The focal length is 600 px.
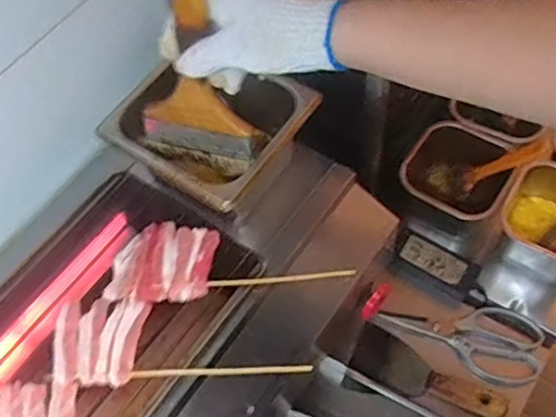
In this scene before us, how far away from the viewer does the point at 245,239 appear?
63.1 centimetres

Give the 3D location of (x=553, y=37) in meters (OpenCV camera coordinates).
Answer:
(0.189, -0.117, 0.416)

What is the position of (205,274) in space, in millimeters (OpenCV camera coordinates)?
(-72, 66, 605)

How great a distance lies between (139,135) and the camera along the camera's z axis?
595 mm

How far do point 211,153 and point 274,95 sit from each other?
11.1 centimetres

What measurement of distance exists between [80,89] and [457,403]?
61.5 cm

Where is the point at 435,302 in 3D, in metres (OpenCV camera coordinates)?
(0.207, 0.124, 0.799)

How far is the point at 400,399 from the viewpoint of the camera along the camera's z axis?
748 millimetres

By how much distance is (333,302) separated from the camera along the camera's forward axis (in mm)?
827

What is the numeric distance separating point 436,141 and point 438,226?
12.1cm

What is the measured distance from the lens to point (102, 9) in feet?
2.460

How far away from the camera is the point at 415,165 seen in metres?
0.855

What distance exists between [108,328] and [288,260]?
11.00 inches

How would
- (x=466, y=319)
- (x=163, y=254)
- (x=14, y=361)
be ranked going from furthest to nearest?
1. (x=466, y=319)
2. (x=14, y=361)
3. (x=163, y=254)

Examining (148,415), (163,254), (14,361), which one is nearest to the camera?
(148,415)

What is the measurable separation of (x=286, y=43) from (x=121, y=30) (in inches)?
15.49

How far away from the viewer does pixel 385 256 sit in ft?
2.692

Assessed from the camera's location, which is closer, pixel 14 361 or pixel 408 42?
pixel 408 42

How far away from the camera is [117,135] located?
587 mm

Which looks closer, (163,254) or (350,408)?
(163,254)

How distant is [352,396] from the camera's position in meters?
0.760

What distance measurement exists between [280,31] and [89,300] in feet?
1.080

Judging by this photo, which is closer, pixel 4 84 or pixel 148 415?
pixel 148 415
